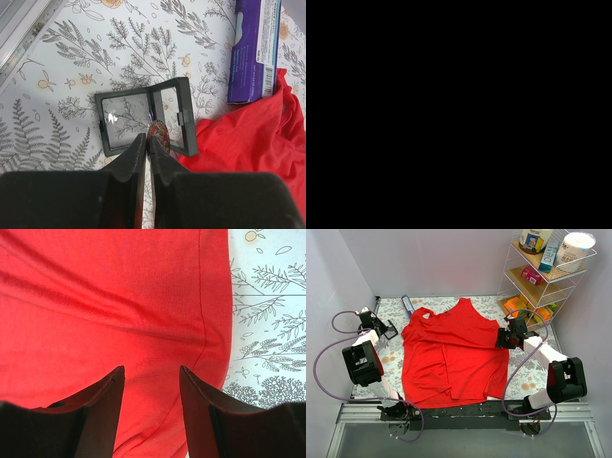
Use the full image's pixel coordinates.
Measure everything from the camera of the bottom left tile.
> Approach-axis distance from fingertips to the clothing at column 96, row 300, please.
Around 9.1 cm
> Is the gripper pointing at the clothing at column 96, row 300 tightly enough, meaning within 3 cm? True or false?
False
